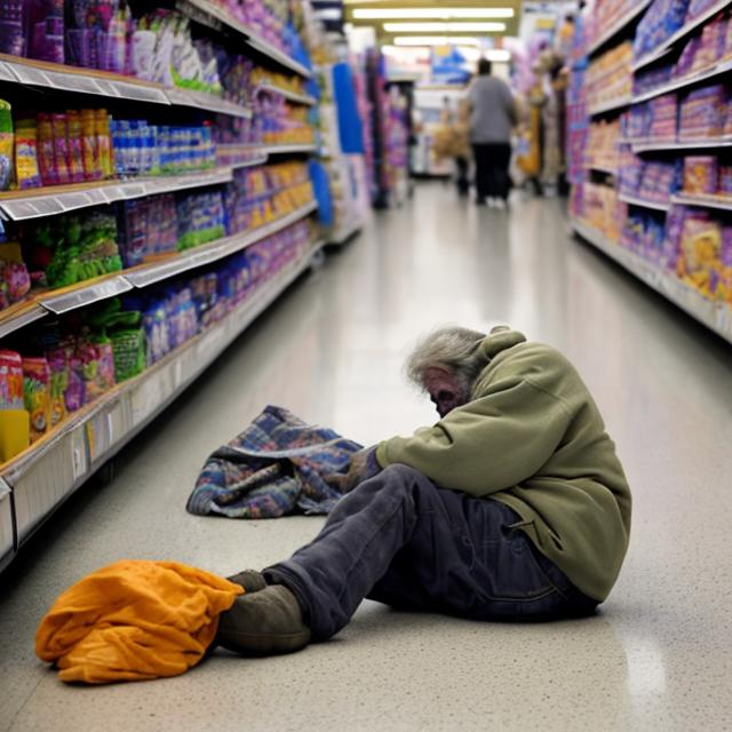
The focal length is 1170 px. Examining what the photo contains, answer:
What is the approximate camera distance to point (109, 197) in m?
3.36

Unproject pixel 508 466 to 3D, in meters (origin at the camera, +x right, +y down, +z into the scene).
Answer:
(0.28, 0.20, 2.28)

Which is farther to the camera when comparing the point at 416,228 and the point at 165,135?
the point at 416,228

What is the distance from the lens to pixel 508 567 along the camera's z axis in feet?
7.55

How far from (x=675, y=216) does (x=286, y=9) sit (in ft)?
12.0

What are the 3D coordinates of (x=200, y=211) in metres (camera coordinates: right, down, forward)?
(-0.72, -0.68, 5.08)

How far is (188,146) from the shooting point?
182 inches

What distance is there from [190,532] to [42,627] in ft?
3.05

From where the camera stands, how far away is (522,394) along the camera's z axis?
2.28 meters

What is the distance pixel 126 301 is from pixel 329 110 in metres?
6.81

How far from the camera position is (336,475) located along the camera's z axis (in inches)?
114

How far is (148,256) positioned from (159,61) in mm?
715

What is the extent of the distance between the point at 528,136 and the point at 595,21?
25.0 feet

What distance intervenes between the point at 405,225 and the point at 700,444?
10.1 meters

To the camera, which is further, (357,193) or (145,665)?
(357,193)

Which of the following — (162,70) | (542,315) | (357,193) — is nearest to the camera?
(162,70)

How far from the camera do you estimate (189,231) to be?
4.84 meters

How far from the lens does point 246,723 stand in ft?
6.39

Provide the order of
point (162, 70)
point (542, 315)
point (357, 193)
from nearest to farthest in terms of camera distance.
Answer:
point (162, 70)
point (542, 315)
point (357, 193)

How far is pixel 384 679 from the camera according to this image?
2.12 m

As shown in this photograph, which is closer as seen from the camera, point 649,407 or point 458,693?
point 458,693

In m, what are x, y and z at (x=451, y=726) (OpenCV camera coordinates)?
(0.14, 0.60, 1.93)

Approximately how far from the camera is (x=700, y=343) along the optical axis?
5.61 metres
